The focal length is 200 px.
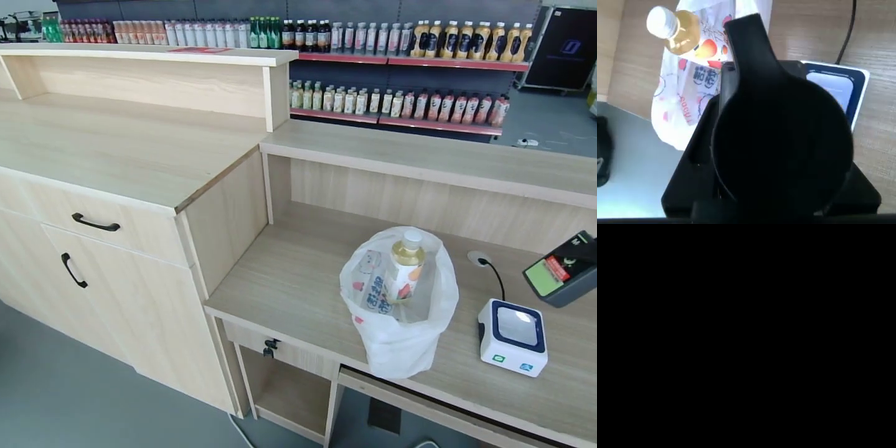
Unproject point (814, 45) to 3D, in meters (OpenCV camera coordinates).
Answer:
(0.115, -0.114, 0.352)

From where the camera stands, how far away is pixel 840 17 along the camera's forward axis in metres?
0.337

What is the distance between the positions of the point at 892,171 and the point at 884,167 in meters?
0.011

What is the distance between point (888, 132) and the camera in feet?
0.998

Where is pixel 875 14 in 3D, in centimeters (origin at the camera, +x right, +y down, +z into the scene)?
(19.6, -14.9, 31.7)

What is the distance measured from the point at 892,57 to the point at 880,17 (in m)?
0.063

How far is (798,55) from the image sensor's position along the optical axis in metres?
0.363

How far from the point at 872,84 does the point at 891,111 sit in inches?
1.84

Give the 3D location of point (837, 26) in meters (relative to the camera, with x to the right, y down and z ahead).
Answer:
(0.148, -0.141, 0.338)

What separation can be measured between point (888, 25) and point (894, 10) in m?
0.022

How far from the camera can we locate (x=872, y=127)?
31.2 centimetres

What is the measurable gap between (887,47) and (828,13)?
105mm

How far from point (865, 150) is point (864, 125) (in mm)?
38

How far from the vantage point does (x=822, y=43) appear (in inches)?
13.66

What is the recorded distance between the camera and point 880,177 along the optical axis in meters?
0.306

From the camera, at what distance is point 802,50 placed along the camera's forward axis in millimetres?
360

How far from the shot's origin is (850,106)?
313 mm

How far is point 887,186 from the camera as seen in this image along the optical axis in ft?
0.990
